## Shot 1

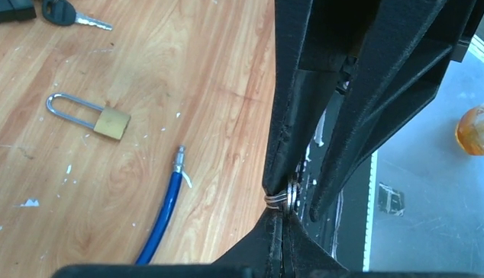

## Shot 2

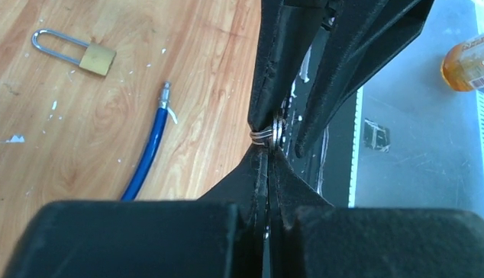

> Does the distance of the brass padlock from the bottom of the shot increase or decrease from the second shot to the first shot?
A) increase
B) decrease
B
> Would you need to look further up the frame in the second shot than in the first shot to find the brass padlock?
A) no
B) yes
B
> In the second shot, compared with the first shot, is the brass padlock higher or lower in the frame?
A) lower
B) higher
B
